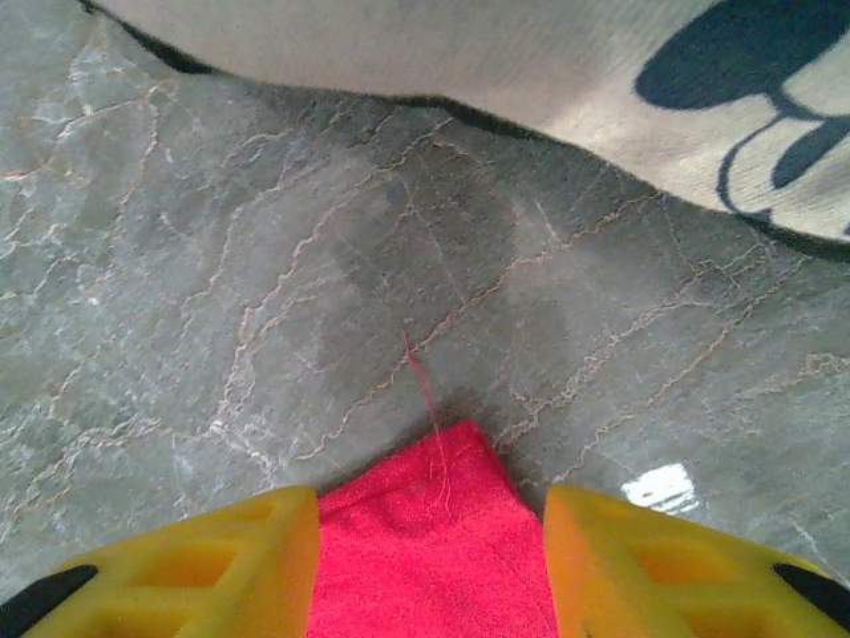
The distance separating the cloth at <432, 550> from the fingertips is 0.05 meters.
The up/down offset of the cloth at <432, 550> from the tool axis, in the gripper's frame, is 0.04 meters down.
